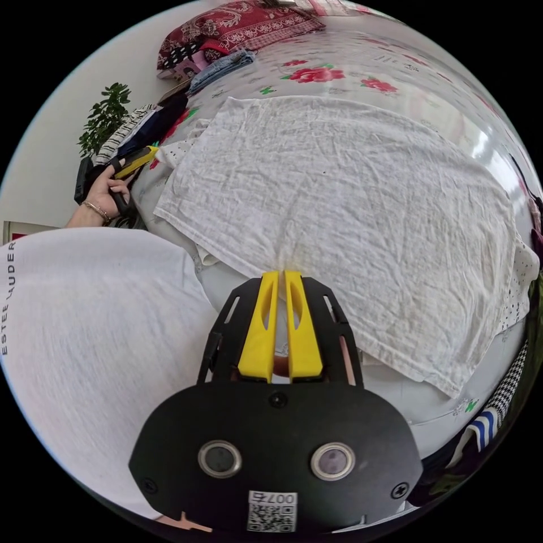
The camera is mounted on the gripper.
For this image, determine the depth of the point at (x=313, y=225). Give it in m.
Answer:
0.199 m
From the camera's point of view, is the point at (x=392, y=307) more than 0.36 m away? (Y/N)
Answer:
N
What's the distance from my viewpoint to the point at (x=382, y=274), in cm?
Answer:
16.3 cm
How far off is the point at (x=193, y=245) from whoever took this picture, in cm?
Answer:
28.6 cm
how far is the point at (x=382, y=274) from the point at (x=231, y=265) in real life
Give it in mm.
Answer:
210 mm
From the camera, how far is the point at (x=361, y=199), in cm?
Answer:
17.7 cm
